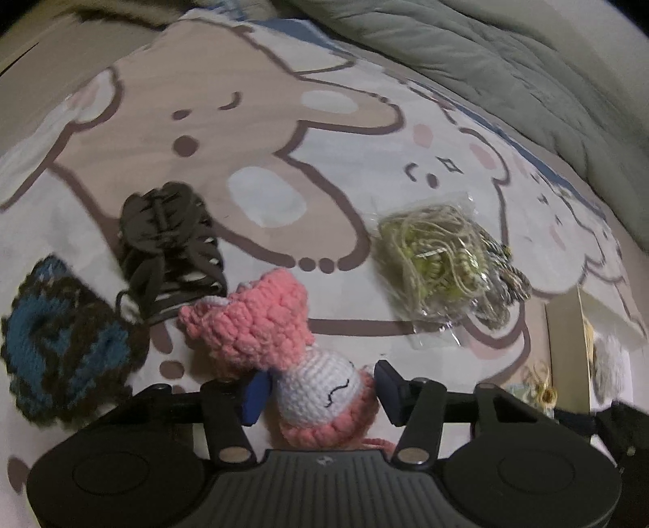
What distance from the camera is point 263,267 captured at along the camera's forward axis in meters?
0.20

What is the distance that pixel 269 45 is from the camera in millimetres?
297

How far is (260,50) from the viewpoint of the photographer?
29.3 centimetres

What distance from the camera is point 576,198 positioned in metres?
0.43

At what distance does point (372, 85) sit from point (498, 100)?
0.38 m

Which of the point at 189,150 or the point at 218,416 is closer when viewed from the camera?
the point at 218,416

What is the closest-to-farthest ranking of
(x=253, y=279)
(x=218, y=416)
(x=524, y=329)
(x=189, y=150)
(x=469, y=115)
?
(x=218, y=416) < (x=253, y=279) < (x=189, y=150) < (x=524, y=329) < (x=469, y=115)

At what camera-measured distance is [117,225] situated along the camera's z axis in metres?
0.17

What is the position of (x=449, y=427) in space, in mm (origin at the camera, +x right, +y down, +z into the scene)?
(88, 92, 185)

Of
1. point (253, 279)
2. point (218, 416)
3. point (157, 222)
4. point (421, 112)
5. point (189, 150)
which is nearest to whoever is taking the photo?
point (218, 416)

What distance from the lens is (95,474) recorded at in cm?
4.3

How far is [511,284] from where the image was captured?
0.702 feet

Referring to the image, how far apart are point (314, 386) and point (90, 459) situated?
9.5cm

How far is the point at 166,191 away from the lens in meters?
0.15

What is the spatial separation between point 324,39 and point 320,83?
0.474 feet

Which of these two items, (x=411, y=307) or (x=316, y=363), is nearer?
(x=316, y=363)

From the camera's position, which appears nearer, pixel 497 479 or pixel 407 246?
pixel 497 479

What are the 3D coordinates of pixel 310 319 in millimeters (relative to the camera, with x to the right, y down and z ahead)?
(-9, 15, 194)

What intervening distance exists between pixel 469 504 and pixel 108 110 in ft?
1.20

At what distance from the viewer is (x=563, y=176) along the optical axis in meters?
0.49

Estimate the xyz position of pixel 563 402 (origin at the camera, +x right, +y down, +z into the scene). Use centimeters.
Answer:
(23.6, 10.5, 21.6)

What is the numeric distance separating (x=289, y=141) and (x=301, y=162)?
3.1cm

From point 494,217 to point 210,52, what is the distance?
0.40 meters
